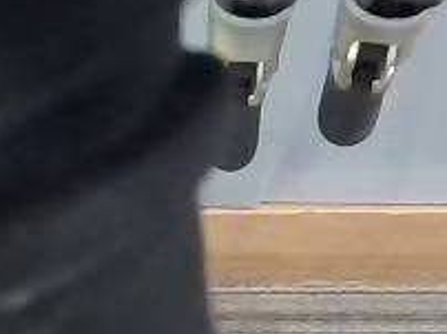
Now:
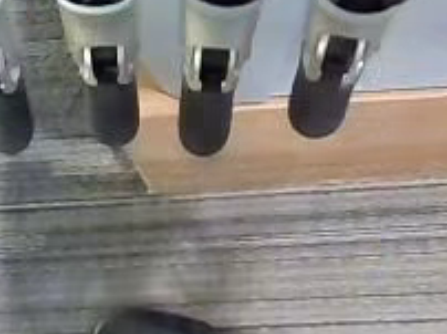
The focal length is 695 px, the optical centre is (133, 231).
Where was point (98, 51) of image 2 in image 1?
moved
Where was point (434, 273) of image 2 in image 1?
out of view
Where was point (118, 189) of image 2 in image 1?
hidden
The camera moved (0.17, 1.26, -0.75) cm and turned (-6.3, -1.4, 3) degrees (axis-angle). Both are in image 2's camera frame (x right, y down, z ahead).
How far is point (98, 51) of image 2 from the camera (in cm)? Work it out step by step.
Match in image 1: it moved, so can't triangulate
Depth by eye: about 16.1 cm
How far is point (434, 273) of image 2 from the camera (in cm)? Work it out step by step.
Match in image 1: out of view, so can't triangulate
Depth by eye: about 55.8 cm
